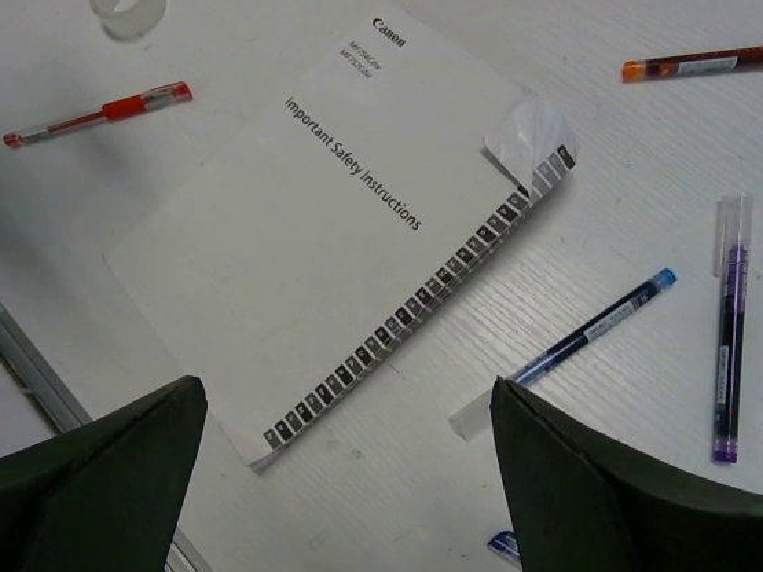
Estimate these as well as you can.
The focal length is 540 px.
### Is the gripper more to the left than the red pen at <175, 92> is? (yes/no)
no

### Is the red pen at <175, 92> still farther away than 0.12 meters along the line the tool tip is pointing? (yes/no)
yes

